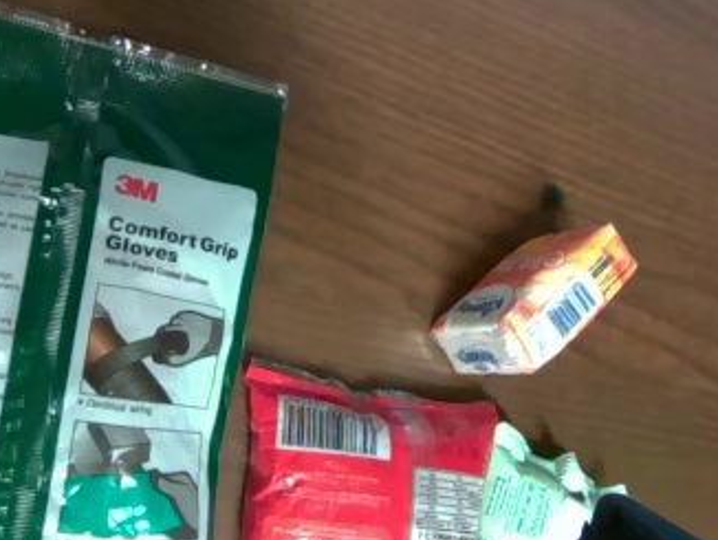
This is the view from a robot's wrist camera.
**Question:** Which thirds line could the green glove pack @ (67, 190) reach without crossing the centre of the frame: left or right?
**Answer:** left

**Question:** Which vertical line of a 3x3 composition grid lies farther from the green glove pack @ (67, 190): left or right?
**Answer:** right

